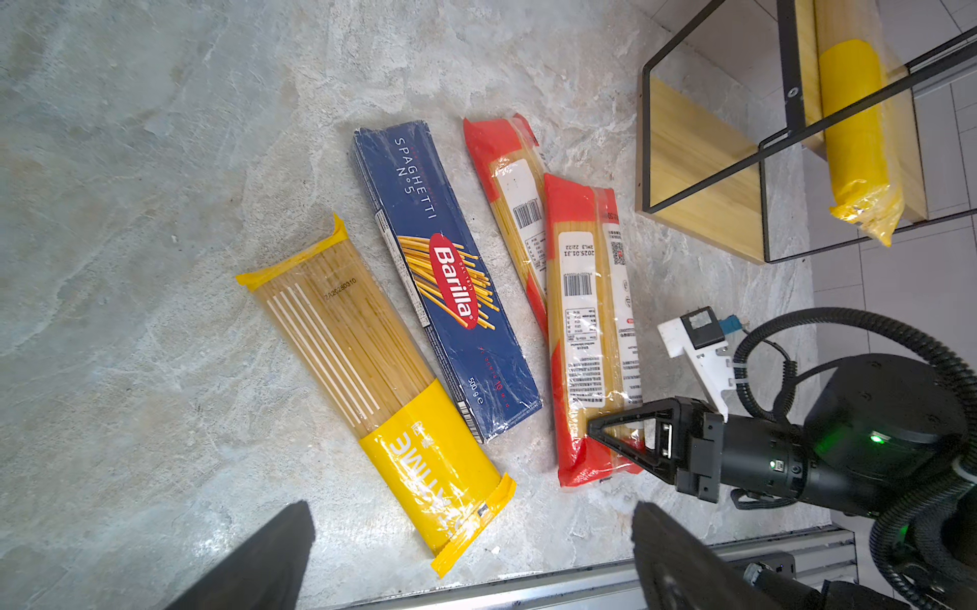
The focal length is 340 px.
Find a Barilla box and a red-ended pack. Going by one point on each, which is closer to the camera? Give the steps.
Barilla box: at (442, 270), depth ≈ 29.8 cm
Red-ended pack: at (595, 367), depth ≈ 34.4 cm
Compare the depths: 29.8 < 34.4
Closer: Barilla box
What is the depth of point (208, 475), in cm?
23.8
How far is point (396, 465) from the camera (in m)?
0.269
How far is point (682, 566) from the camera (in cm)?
7.4
